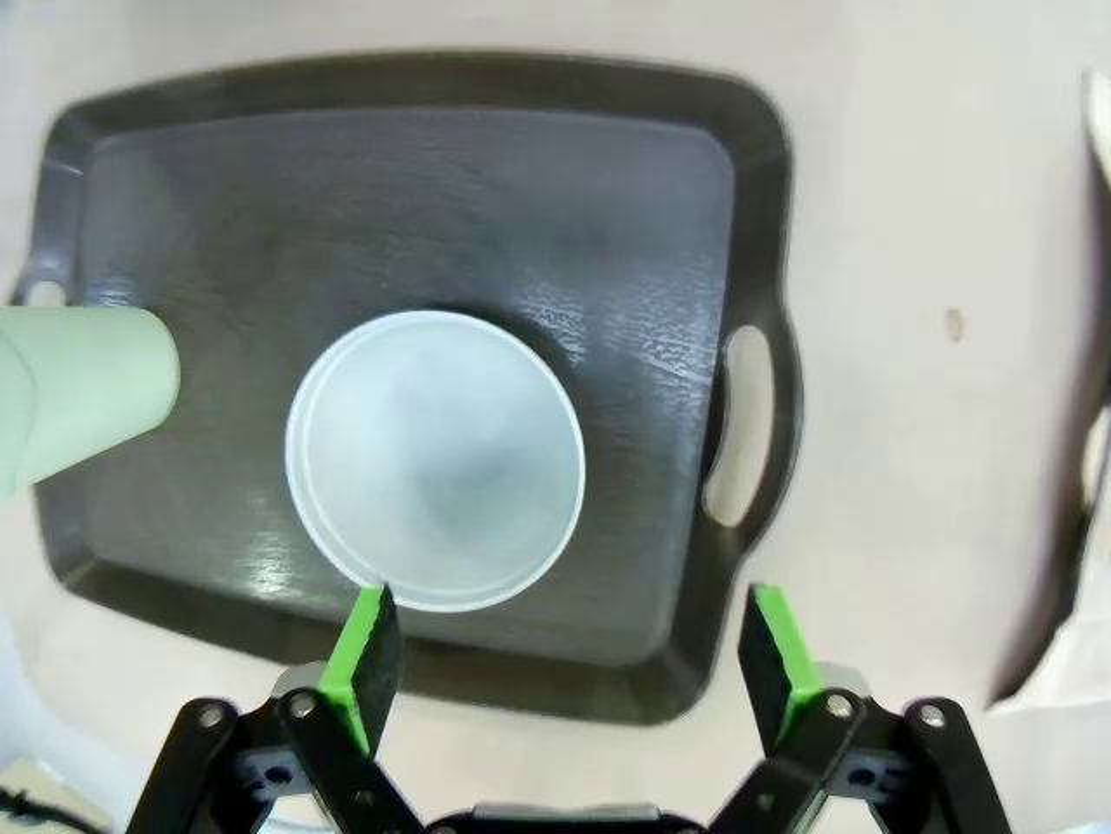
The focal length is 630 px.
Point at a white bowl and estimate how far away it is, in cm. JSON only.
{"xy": [436, 459], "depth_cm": 27.0}
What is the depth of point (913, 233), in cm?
25.0
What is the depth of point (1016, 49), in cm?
22.3
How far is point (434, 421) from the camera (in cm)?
26.5
